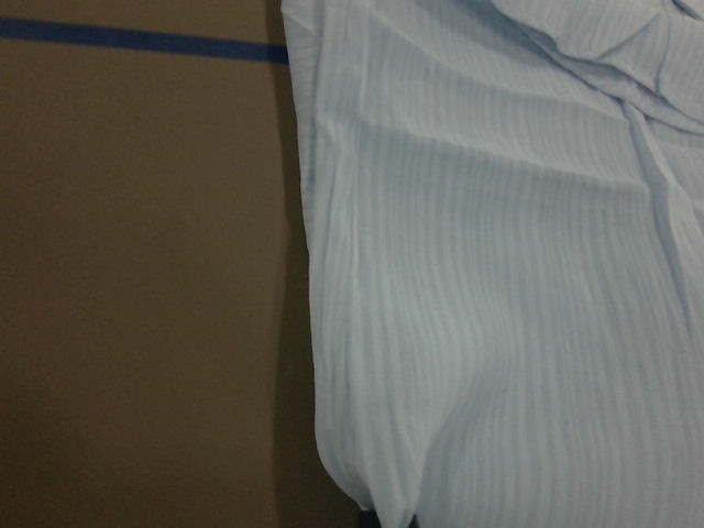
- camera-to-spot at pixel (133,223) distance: 18.1 cm
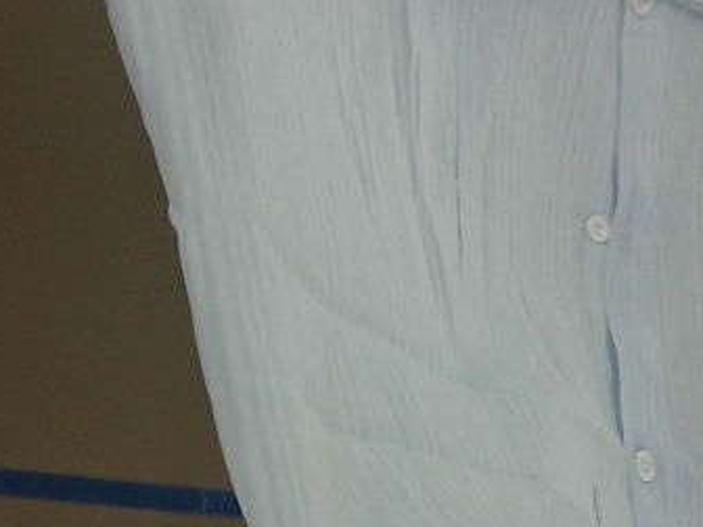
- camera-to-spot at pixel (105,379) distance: 35.5 cm
